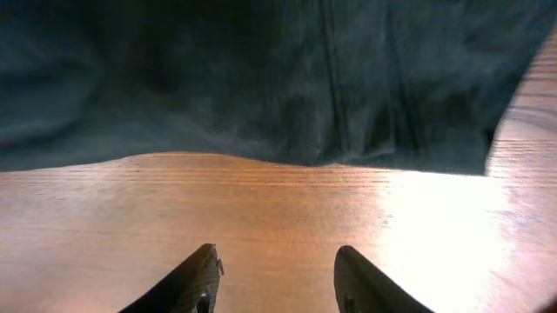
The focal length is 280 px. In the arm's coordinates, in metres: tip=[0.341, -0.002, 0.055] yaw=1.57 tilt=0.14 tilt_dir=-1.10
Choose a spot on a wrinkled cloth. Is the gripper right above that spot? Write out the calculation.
Wrinkled cloth: at (364, 83)
Going straight down, the gripper lands at: (290, 169)
Offset right in the image ≈ 0.031 m
Offset up in the image ≈ 0.045 m
Image right, in the arm's axes = (cos(yaw), sin(yaw)) = (cos(1.57), sin(1.57)) = (0.001, 1.000)
Image up, in the arm's axes = (-sin(yaw), cos(yaw)) = (-1.000, 0.001)
Move = offset right × image right + offset up × image up = 0.031 × (0.001, 1.000) + 0.045 × (-1.000, 0.001) = (-0.045, 0.031) m
New position = tip + move = (0.341, -0.002) + (-0.045, 0.031) = (0.296, 0.029) m
Distance to move = √((-0.045)² + 0.031²) = 0.055 m
Lined up (within 0.02 m)? 0.055 ≥ 0.02, so no
